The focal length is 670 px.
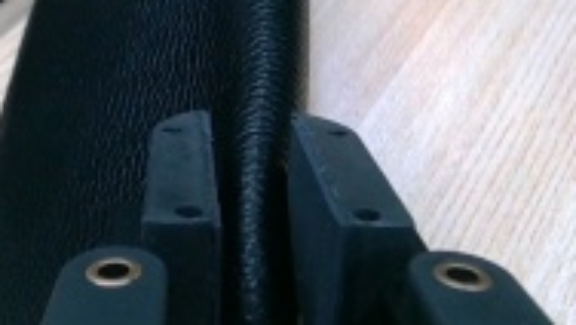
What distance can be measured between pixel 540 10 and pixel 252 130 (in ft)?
0.425

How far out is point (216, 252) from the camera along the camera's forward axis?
0.078 metres

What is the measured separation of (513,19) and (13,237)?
16.1 centimetres

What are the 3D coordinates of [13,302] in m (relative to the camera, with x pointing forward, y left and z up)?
(0.123, 0.053, -0.027)

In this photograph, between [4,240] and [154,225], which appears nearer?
[154,225]

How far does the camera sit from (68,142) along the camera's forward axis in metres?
0.156

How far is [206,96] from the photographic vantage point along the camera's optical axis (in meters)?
0.145

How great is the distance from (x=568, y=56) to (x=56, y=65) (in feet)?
0.479

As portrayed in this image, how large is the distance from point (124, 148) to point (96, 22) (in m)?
0.053

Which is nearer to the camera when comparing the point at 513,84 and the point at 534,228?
the point at 534,228

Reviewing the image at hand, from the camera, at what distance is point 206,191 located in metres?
0.084

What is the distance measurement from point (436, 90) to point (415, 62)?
0.47 inches

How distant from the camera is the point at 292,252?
10.0 centimetres

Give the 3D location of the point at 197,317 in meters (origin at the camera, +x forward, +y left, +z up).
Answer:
(0.079, 0.011, -0.018)

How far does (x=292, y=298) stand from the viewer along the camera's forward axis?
0.097 m

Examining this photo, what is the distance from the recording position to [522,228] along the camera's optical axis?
0.170 m

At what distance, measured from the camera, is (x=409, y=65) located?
8.05 inches

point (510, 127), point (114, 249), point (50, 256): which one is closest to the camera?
point (114, 249)

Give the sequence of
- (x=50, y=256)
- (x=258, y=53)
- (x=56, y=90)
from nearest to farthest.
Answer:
(x=50, y=256)
(x=258, y=53)
(x=56, y=90)

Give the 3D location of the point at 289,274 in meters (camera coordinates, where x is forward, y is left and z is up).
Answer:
(0.100, 0.000, -0.016)

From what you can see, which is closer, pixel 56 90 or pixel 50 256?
pixel 50 256

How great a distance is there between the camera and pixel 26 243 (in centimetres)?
13.5
